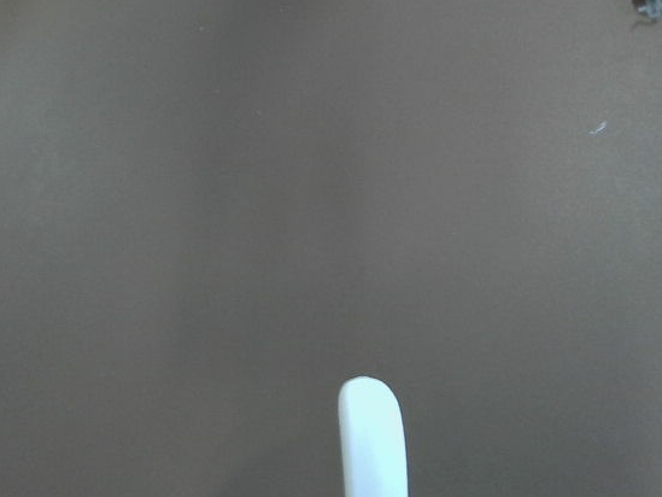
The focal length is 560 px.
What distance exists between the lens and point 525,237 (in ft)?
0.963

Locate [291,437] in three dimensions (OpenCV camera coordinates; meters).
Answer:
(-0.020, 0.096, 0.282)

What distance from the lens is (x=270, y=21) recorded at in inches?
15.35

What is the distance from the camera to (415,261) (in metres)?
0.302

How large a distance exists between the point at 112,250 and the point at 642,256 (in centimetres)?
30.0

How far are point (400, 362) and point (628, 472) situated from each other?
0.111 meters

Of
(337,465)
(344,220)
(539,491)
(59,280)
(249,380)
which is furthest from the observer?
(59,280)

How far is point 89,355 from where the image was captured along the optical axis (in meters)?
0.326

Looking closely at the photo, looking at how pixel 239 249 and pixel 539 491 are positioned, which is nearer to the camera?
pixel 539 491

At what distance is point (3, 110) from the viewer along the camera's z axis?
1.372ft

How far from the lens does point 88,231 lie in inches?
14.13

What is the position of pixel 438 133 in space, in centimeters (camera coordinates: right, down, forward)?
(6.3, -6.7, 32.8)

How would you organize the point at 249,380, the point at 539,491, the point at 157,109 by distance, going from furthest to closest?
1. the point at 157,109
2. the point at 249,380
3. the point at 539,491

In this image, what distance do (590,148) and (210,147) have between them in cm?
22.6

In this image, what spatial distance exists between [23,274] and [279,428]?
201mm

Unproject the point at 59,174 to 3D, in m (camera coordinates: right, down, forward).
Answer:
(-0.186, -0.051, 0.382)

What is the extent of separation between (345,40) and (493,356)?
0.732 feet

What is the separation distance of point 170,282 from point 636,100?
11.13 inches

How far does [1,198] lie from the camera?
386 mm

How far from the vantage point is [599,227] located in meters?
0.287

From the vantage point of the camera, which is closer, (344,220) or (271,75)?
(344,220)

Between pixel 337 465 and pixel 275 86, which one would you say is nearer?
pixel 337 465

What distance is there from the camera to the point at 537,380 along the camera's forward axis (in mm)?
266
